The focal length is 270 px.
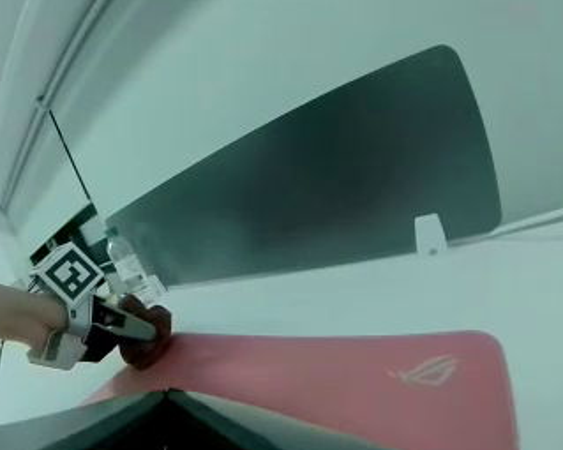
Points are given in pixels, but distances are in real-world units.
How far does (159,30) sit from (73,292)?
0.79 m

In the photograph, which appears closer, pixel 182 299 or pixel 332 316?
pixel 332 316

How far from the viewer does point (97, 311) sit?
0.900 ft

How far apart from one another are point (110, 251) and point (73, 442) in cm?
61.1

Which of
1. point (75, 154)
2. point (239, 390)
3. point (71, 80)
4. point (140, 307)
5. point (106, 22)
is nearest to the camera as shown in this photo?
point (239, 390)

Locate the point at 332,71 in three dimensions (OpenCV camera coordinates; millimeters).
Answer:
(129, -331, 589)

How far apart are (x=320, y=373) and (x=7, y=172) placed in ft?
7.42

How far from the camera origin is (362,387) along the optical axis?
21.6 cm

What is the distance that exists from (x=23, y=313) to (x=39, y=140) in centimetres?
145.0

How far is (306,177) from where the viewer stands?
420 millimetres

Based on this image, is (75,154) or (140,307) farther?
(75,154)

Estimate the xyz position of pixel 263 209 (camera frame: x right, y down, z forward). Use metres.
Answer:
(-0.029, -0.027, 0.462)

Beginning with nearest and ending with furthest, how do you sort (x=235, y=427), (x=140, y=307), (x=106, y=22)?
1. (x=235, y=427)
2. (x=140, y=307)
3. (x=106, y=22)

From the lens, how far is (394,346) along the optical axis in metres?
0.25

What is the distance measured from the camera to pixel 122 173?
916 millimetres

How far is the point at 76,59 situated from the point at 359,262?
120.4cm

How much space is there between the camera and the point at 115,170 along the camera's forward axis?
91.9cm

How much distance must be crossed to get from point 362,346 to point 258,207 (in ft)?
0.91

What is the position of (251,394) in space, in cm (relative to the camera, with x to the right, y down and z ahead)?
(-1.9, 16.4, 23.6)

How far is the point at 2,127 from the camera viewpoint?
88.0 cm

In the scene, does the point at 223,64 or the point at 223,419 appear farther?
the point at 223,64

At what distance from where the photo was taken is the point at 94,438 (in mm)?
49

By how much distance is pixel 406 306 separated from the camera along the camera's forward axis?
12.09 inches
